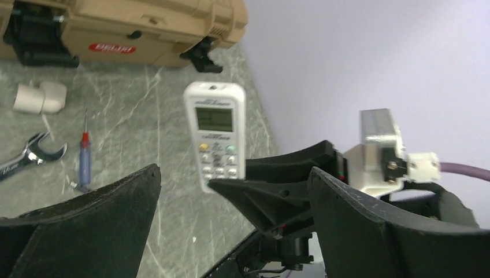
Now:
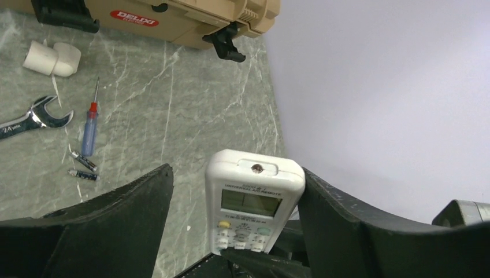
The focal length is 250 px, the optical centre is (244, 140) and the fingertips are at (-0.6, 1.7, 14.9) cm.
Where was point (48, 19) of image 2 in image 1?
[31, 61]
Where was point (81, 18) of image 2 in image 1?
[61, 56]
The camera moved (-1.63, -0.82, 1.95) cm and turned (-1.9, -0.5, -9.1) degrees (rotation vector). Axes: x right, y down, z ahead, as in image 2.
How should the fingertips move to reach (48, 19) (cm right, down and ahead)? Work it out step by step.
Same point in image 1: (31, 61)
Lens distortion: small
Corrected for the turn = (31, 61) rotated by (1.9, 0.5, 9.1) degrees = (48, 20)
Parallax in y = 20 - 19 = 1 px, too small to triangulate
Depth ≈ 24.0 cm
Right of the camera ≈ -19.0 cm
Down from the camera ≈ -11.8 cm
Offset = (right, down, depth) - fingertips = (-19.0, -11.8, 24.0) - (-0.6, 1.7, 14.9) = (-18.4, -13.5, 9.1) cm
Is that point where the fingertips would close? no
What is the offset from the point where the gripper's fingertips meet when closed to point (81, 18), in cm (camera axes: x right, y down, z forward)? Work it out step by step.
Same point in image 1: (61, 56)
Lens distortion: small
Corrected for the turn = (61, 56) rotated by (1.9, 0.5, 9.1) degrees = (78, 19)
Parallax in x = 78 - 81 = -3 px, too small to triangulate
Depth ≈ 25.6 cm
Right of the camera ≈ -16.9 cm
Down from the camera ≈ -12.7 cm
Offset = (right, down, depth) - fingertips = (-16.9, -12.7, 25.6) - (-0.6, 1.7, 14.9) = (-16.3, -14.4, 10.7) cm
Is that point where the fingertips would close? no
